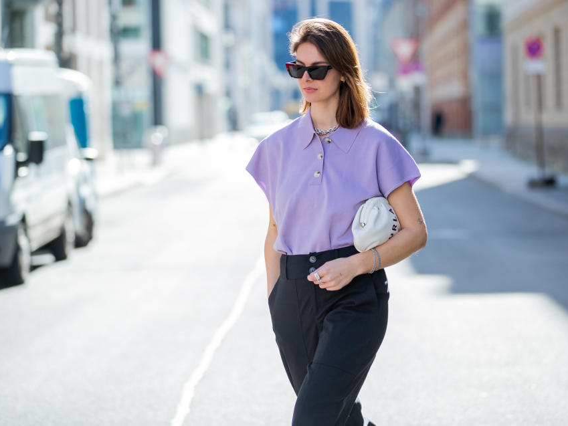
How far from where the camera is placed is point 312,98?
350 centimetres

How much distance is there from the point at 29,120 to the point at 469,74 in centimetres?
4675

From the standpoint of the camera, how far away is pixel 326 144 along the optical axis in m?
3.49

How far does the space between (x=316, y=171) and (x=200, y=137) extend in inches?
2527

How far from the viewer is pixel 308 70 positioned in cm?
345

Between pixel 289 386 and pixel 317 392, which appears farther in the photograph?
pixel 289 386

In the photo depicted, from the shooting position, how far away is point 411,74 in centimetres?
3852

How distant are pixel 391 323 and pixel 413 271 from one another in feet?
9.75

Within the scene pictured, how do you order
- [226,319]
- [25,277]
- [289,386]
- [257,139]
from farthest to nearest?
[257,139]
[25,277]
[226,319]
[289,386]

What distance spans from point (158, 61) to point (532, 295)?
91.2ft

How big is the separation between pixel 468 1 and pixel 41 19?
98.4 feet

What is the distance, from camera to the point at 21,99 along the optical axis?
11.1m

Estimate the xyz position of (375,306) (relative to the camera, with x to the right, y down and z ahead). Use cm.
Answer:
(31, 31, 343)

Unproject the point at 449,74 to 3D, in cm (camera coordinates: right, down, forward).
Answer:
(1032, -861, 6379)

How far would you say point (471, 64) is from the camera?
5445 centimetres

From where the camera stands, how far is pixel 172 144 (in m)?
53.5

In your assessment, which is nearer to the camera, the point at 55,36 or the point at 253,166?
the point at 253,166

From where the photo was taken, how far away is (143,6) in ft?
168

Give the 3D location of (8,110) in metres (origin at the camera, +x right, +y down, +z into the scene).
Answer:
(-2.90, -1.08, 10.79)

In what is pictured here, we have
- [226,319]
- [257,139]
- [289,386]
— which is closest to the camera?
[289,386]

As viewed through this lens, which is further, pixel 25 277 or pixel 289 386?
pixel 25 277

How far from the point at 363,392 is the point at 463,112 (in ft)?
178

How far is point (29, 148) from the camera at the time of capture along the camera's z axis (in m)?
10.5
